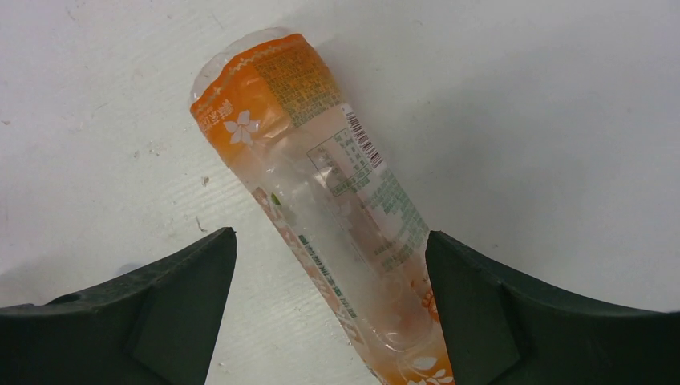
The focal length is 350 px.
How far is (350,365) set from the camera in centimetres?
21.6

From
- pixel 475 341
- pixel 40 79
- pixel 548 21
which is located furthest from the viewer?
pixel 40 79

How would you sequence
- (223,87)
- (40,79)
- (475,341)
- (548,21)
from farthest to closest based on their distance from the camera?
(40,79) → (548,21) → (223,87) → (475,341)

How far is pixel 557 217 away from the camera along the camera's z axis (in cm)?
19.4

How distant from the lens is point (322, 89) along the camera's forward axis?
143 mm

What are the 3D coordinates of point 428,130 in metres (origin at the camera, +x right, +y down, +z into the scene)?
(0.051, -0.034, 0.194)

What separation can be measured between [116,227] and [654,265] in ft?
1.048

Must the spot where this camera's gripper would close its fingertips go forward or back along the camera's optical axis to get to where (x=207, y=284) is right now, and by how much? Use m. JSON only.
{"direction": "back", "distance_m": 0.034}

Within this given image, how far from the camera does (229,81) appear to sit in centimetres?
13.8

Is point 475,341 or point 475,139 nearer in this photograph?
point 475,341

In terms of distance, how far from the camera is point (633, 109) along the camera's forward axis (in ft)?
0.603

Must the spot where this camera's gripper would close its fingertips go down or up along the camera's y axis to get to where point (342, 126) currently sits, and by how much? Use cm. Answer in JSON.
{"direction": "up", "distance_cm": 4.5}

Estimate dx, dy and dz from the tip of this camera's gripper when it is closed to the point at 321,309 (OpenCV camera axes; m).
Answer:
(-0.007, 0.053, 0.064)

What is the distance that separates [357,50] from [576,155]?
5.27 inches

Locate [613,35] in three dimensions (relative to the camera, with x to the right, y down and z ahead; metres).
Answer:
(0.144, -0.082, 0.180)

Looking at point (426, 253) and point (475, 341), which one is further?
point (426, 253)

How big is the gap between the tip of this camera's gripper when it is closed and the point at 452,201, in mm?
85

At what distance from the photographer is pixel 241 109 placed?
13.8 centimetres

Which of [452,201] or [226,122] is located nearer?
[226,122]

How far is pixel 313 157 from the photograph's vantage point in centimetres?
14.2

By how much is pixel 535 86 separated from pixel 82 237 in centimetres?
28.6

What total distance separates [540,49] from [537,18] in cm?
1.6

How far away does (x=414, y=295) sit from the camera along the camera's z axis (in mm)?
146

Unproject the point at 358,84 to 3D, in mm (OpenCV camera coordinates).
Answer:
(11, -60, 194)

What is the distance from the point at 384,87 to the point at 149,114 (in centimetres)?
14.0

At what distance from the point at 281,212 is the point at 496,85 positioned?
0.445ft

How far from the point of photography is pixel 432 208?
199 mm
